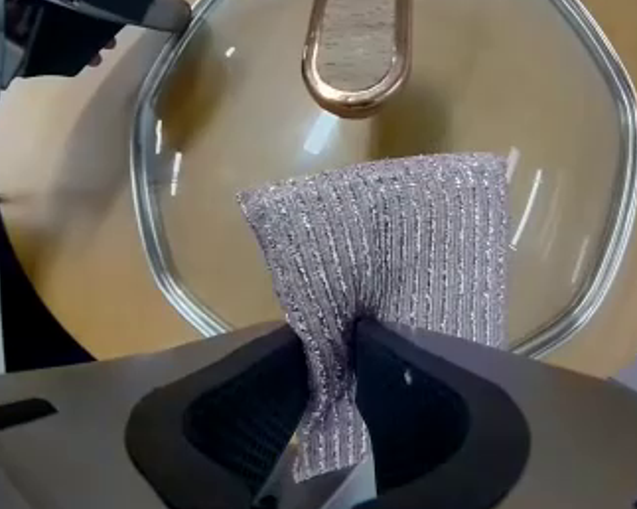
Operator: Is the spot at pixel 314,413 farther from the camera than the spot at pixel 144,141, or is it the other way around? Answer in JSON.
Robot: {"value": "spot at pixel 144,141"}
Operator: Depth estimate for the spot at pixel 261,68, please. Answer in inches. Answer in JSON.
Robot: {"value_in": 6.0}
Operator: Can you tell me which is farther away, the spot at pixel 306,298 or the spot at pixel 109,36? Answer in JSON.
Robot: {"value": "spot at pixel 109,36"}
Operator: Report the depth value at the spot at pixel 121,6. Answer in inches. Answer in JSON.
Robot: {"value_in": 4.2}
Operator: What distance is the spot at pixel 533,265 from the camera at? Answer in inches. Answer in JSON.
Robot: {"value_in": 4.9}
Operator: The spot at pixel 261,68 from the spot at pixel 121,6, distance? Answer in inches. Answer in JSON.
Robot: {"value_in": 3.5}
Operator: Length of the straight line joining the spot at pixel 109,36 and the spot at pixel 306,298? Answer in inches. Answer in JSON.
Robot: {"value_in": 7.6}
